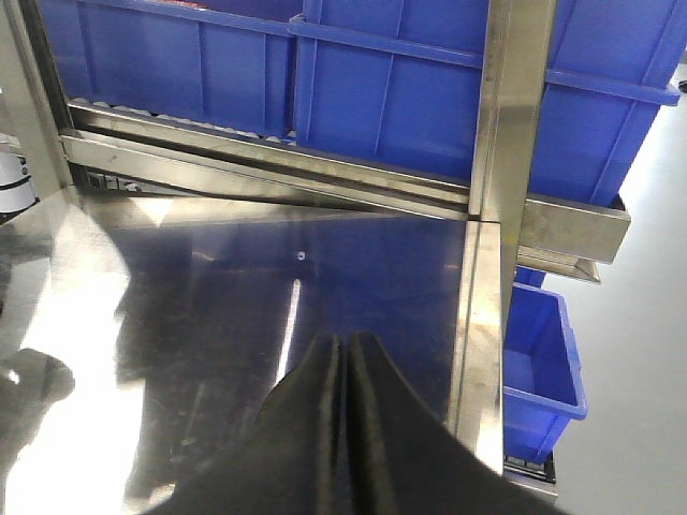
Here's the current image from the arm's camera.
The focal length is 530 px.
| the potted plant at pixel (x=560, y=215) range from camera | Not visible |
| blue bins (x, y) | (x=429, y=86) |
